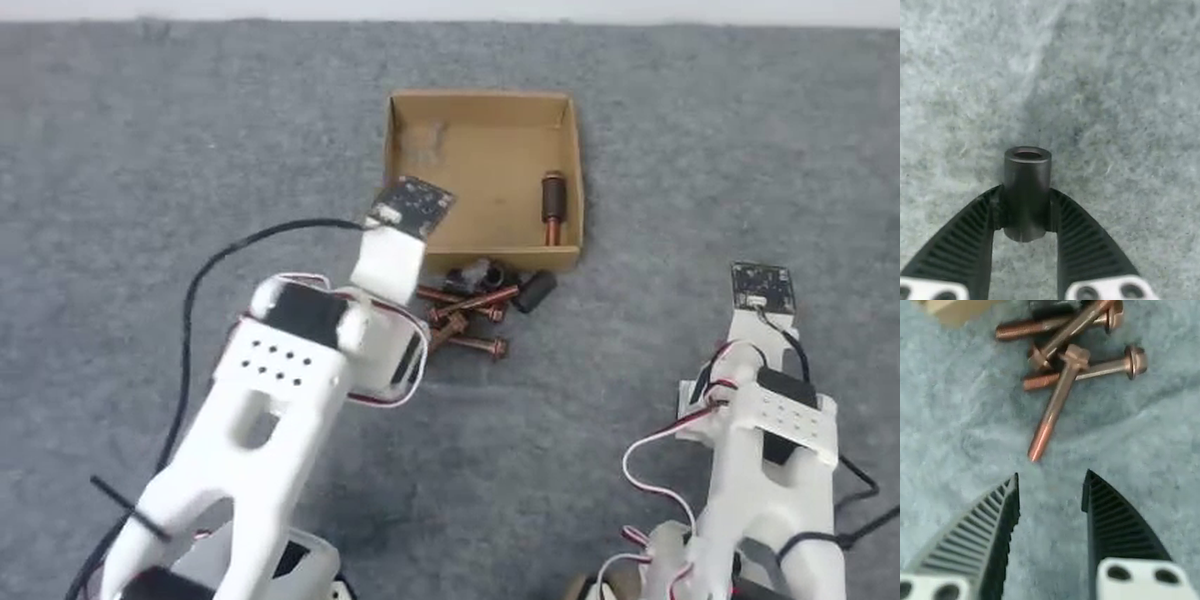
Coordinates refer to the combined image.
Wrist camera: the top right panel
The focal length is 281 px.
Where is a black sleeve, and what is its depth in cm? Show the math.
Position in the image: (1027, 169)
Edge pixels: (1026, 146), (1026, 242)
Apparent size = 242 - 146 = 96 px
Physical size ≈ 3.9 cm
Distance from the camera = focal length · physical size / apparent size = 281 · 3.9 / 96 = 11.4 cm
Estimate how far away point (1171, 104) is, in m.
0.12
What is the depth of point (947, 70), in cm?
11.6
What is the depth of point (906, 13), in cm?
11.0
